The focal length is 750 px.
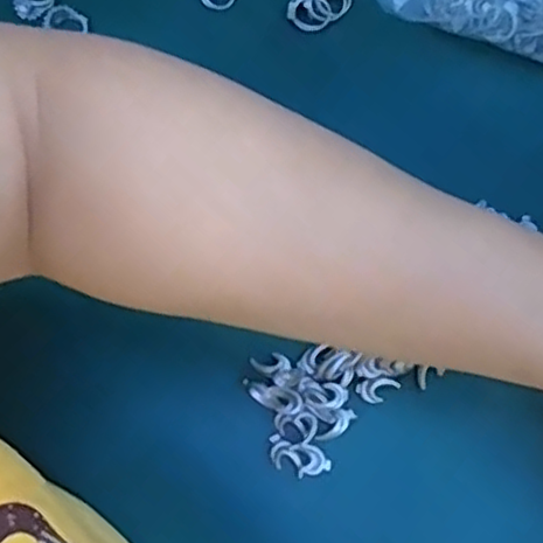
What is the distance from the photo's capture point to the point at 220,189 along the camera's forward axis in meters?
0.214

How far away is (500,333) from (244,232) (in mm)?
79

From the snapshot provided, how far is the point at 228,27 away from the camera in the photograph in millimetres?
417

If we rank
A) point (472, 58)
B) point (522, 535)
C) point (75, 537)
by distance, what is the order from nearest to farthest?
point (75, 537) → point (522, 535) → point (472, 58)

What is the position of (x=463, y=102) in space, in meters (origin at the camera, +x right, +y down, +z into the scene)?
(0.116, -0.102, 0.438)

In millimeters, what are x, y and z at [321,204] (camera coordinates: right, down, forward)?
(15, -19, 214)

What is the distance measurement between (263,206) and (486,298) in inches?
2.70

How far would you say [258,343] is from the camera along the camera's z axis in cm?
36.9

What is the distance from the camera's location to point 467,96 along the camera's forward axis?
1.429 ft

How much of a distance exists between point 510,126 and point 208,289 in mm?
282

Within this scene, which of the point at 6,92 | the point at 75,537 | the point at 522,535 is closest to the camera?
the point at 6,92

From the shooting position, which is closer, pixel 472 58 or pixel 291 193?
pixel 291 193

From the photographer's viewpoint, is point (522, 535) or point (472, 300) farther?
point (522, 535)

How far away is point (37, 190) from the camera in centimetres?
21.5

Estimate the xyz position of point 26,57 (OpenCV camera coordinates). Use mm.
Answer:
(-69, -60, 210)

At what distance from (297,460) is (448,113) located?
8.89 inches

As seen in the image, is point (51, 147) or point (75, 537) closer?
point (51, 147)

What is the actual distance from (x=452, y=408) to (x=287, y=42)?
0.217 meters

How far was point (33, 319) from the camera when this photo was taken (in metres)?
0.367

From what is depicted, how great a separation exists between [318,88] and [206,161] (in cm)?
24.1

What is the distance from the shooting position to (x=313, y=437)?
0.352m

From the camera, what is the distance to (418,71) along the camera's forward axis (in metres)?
0.431

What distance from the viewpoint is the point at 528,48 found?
38.4cm
